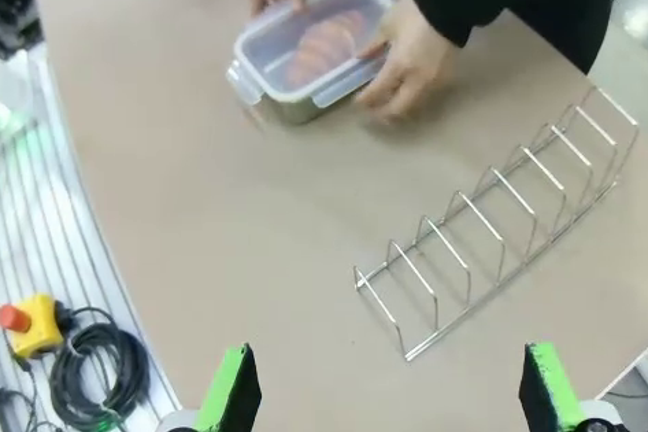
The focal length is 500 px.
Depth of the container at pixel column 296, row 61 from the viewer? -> 57.9cm.
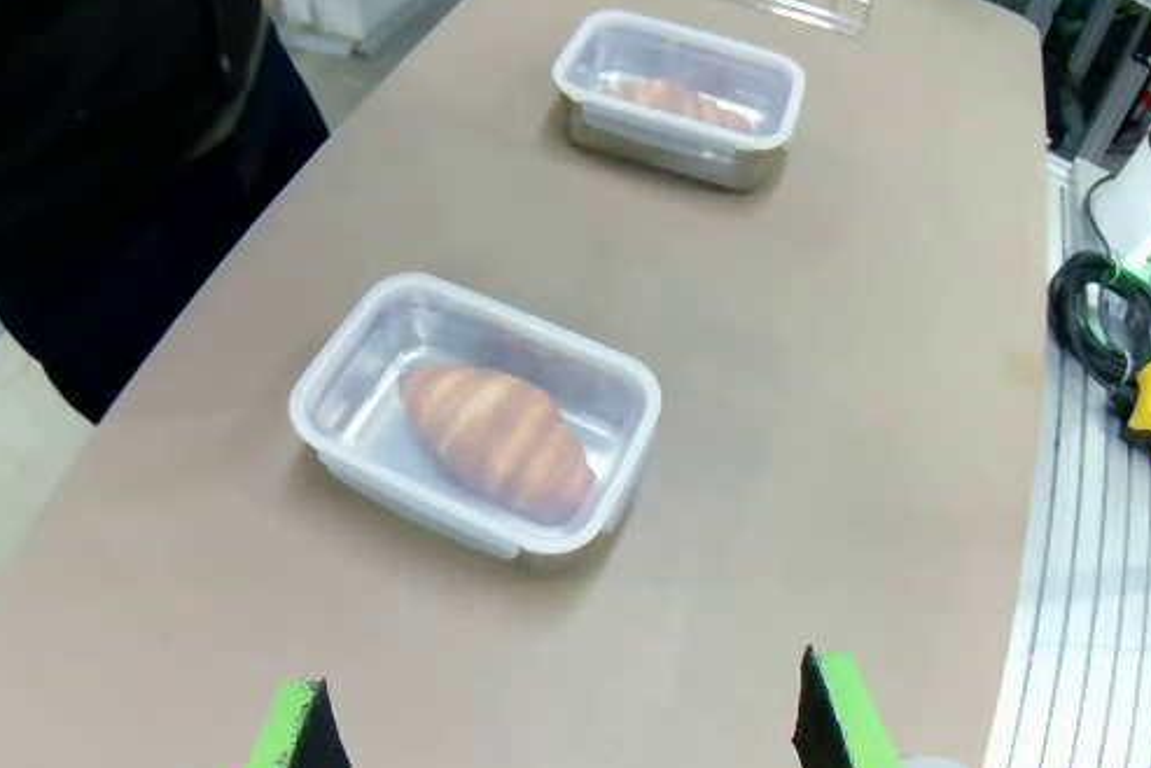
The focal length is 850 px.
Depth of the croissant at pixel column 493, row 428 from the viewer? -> 47.3cm.
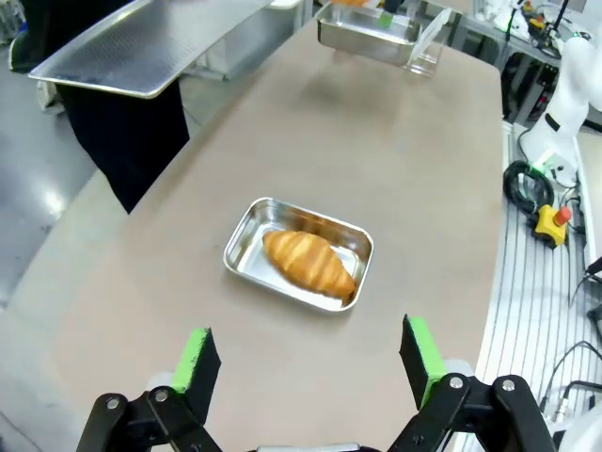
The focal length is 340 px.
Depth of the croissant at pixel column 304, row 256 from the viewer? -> 45.9cm.
